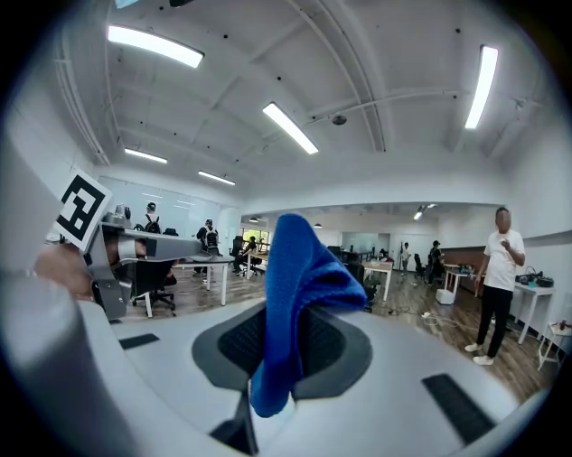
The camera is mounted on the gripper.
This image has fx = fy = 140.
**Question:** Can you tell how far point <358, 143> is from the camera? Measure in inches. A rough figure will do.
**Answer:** Approximately 107 in.

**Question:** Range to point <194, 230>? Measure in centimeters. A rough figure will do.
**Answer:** Point <194, 230> sits about 451 cm away.

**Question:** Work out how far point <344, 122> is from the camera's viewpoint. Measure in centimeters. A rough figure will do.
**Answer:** Estimated at 152 cm.

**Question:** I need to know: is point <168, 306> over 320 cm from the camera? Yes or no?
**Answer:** no

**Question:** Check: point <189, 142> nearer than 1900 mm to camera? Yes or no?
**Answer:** no

